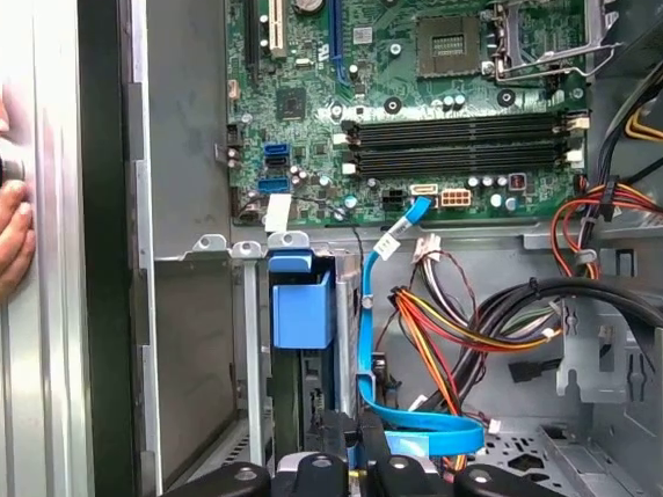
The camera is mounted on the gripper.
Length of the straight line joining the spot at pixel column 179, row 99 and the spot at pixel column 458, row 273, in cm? Approx. 21.7 cm
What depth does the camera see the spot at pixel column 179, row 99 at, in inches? Approx. 10.7 in
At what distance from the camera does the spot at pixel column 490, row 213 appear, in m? Approx. 0.316 m
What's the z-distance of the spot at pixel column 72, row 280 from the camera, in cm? Approx. 38.1 cm
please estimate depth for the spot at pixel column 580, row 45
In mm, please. Approx. 298 mm
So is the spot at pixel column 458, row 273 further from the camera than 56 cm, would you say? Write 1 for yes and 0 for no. 0
